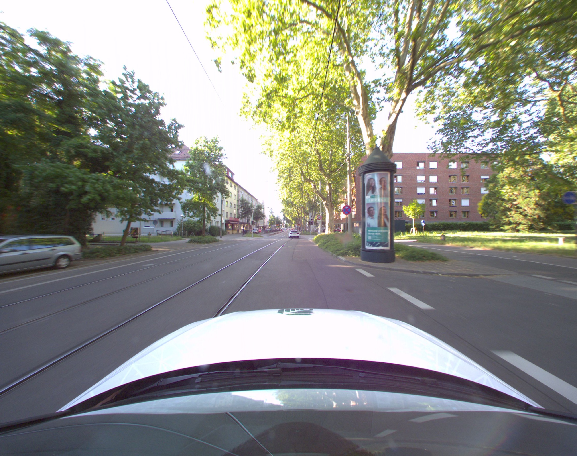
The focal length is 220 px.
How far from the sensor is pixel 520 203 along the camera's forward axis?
32713mm

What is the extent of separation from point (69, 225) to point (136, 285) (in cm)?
1620

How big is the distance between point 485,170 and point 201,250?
229ft

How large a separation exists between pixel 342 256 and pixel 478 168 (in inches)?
2522

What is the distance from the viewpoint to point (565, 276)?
21.3 feet

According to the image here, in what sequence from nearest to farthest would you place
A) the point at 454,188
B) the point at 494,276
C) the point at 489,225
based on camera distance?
1. the point at 494,276
2. the point at 489,225
3. the point at 454,188

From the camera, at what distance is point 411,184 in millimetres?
54772

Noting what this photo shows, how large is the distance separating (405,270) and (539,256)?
818 cm

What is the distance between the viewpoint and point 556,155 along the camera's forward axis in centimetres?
1514

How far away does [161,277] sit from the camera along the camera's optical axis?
685 cm

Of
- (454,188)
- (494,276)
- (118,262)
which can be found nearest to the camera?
(494,276)

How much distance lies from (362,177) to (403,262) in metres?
4.19

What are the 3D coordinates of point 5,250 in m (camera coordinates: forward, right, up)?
(7.52, -9.99, -0.83)

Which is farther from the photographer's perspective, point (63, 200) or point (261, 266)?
point (63, 200)

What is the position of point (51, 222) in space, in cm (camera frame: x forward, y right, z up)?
(1500, -1676, 26)

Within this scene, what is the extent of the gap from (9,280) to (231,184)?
181ft

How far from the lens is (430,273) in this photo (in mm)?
7644

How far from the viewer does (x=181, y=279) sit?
669 centimetres

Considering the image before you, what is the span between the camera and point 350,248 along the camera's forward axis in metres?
12.2

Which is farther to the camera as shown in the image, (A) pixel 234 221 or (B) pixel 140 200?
(A) pixel 234 221

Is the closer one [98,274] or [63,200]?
[98,274]

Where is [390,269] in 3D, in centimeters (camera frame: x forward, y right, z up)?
(836, 380, -163)

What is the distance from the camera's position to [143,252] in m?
15.1
